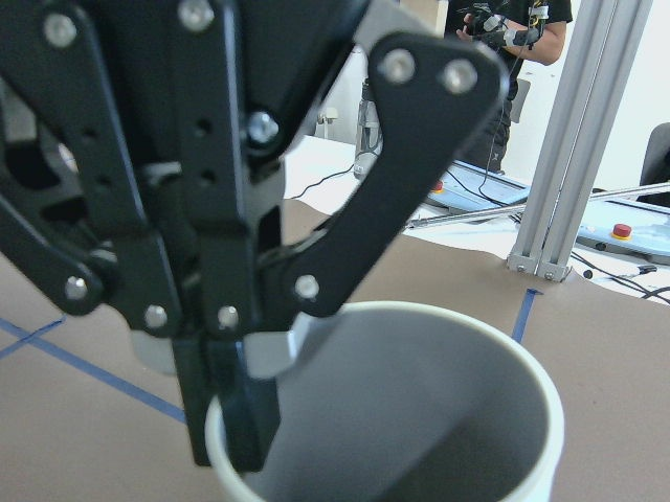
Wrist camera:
Operator: Work out how far the spot at pixel (x=625, y=211) is from the camera's viewpoint. (Unit: cm) Number only.
Robot: 99.8
Operator: Which one is less deep in the scene, the spot at pixel (x=86, y=18) or the spot at pixel (x=351, y=437)?
Robot: spot at pixel (x=86, y=18)
Operator: Need depth of the spot at pixel (x=556, y=283) from the camera. (Unit: cm) Number only.
Robot: 58.0
Operator: I want to know how far the spot at pixel (x=651, y=232) is from the spot at pixel (x=625, y=211). (Unit: cm) Number only.
Robot: 9.8
Operator: Say how far the spot at pixel (x=556, y=283) is from the spot at pixel (x=193, y=92). (Unit: cm) Number only.
Robot: 57.5
Operator: Quick one: depth of the spot at pixel (x=193, y=92) in cm? Number only.
Robot: 8.8
Operator: how much deeper in the frame is the spot at pixel (x=317, y=156) than the spot at pixel (x=651, y=232)
(Unit: cm) Number only.
Robot: 40.6
Operator: In three-dimensional space, how far apart are the spot at pixel (x=317, y=156) and the spot at pixel (x=86, y=18) in cm? Number only.
Robot: 125.2
